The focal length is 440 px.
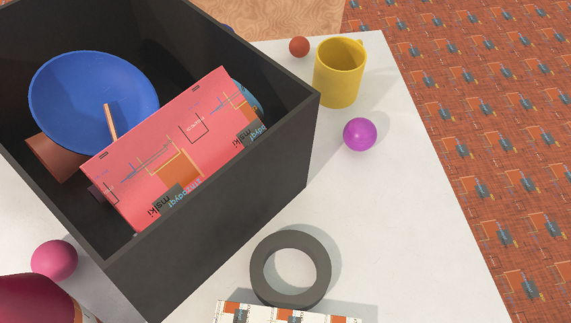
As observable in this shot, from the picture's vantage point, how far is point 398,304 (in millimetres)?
608

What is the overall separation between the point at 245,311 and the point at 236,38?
13.68 inches

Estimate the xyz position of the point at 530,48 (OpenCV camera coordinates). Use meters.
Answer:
(1.121, -0.516, 2.029)

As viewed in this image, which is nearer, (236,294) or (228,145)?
(228,145)

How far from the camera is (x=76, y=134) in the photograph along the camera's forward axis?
1.932 ft

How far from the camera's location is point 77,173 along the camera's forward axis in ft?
2.29

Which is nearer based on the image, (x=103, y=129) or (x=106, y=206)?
(x=103, y=129)

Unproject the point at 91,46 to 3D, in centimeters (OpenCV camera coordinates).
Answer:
(-31.6, -18.8, 72.0)

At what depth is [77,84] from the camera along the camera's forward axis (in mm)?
615

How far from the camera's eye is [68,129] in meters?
0.59

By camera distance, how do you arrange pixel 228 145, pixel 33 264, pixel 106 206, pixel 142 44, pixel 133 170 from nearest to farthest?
1. pixel 133 170
2. pixel 228 145
3. pixel 33 264
4. pixel 106 206
5. pixel 142 44

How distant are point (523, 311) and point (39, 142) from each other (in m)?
1.39

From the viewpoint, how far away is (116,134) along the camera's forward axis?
1.963 ft

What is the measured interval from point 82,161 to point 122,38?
0.754ft

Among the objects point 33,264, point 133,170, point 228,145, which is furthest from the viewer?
point 33,264

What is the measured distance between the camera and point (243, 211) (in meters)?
0.56

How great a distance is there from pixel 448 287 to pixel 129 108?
0.52m

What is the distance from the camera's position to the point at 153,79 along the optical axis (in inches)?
32.09

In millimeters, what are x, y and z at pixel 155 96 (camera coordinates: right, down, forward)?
(-183, -92, 626)

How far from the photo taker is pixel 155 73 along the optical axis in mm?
824

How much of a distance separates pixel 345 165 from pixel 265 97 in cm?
20.0

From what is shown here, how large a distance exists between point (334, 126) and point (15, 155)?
528 mm
